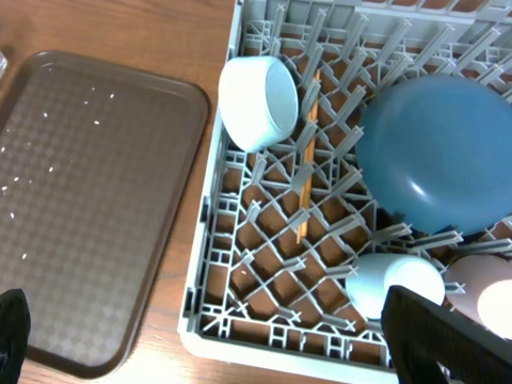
Work out how far the gripper fingertips are from the chopstick at (308, 158). Tell me briefly.

389 mm.

